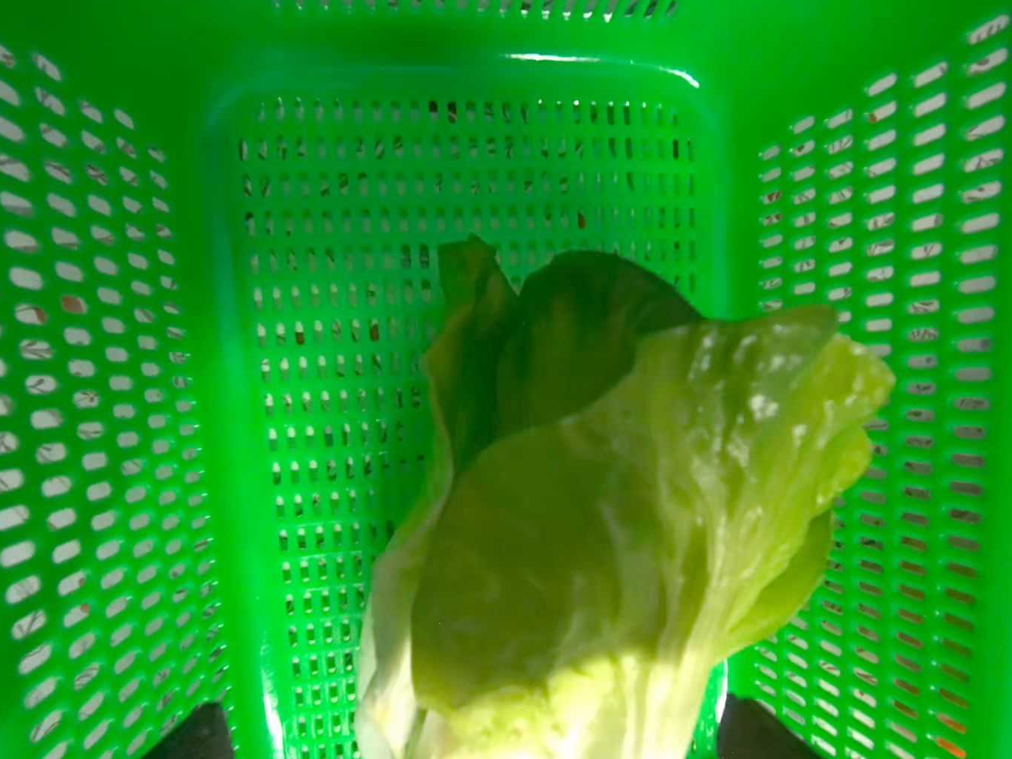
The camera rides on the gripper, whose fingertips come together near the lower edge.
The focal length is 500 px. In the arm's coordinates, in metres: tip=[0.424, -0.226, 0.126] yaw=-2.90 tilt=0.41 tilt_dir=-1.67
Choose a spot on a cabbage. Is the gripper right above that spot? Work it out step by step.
Cabbage: at (577, 671)
Where the gripper would land: (464, 707)
Error right in the image ≈ 0.022 m
Error up in the image ≈ 0.007 m
Image right, in the arm's axes = (cos(yaw), sin(yaw)) = (cos(-2.90), sin(-2.90)) = (-0.971, -0.239)
Image up, in the arm's axes = (-sin(yaw), cos(yaw)) = (0.239, -0.971)
Move = error right × image right + error up × image up = 0.022 × (-0.971, -0.239) + 0.007 × (0.239, -0.971) = (-0.020, -0.012) m
Target = tip + move = (0.424, -0.226) + (-0.020, -0.012) = (0.404, -0.238) m
Distance to move = √((-0.020)² + (-0.012)²) = 0.023 m
Lined up (within 0.02 m)? 0.023 ≥ 0.02, so no
